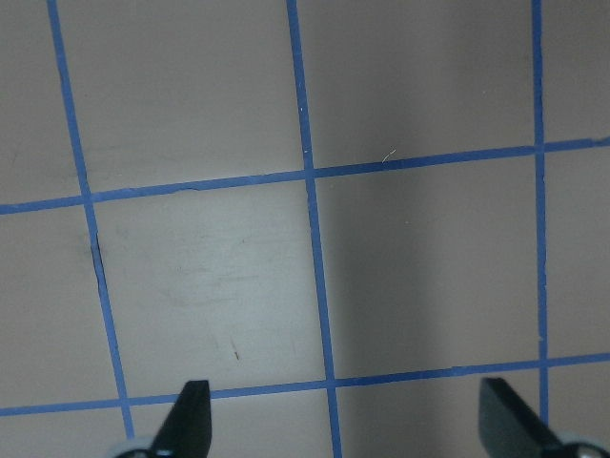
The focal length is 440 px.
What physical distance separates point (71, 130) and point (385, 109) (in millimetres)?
330

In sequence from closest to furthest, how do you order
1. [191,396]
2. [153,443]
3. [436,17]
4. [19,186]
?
1. [153,443]
2. [191,396]
3. [436,17]
4. [19,186]

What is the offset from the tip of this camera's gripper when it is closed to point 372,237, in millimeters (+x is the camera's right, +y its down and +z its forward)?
(56, -49, 317)

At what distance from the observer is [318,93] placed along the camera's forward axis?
0.455 m

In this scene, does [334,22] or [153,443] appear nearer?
[153,443]

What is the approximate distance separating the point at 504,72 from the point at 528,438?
0.422 meters

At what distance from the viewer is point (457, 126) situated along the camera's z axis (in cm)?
45.8

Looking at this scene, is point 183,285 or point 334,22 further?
point 183,285

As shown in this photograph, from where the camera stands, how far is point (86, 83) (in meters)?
0.456

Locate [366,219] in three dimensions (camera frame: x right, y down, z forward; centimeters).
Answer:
(6.2, -0.9, 47.5)

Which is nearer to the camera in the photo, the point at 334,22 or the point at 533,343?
the point at 334,22

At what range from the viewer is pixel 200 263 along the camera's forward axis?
48.5cm

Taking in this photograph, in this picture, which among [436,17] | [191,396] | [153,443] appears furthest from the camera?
[436,17]

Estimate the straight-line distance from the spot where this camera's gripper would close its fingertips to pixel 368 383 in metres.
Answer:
0.368

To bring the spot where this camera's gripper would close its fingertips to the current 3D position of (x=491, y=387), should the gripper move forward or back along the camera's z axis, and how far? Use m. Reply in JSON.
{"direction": "back", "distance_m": 0.023}

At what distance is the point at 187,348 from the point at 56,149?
0.847 feet

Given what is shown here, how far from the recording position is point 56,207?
0.477m

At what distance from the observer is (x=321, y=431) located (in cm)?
51.5

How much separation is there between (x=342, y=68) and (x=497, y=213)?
0.733 feet

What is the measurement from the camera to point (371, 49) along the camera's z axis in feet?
1.467

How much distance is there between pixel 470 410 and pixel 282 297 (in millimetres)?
254

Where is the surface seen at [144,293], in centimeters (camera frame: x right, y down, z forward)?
(-18.4, 7.3, 49.1)

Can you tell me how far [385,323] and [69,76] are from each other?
0.427 m

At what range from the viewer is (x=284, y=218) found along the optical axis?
1.562 feet

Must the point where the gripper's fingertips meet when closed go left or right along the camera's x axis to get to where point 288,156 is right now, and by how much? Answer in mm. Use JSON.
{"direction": "left", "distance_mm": 34}

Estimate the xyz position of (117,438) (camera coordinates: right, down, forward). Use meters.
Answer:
(-0.227, 0.249, 0.520)

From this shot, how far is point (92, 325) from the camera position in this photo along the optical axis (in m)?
0.498
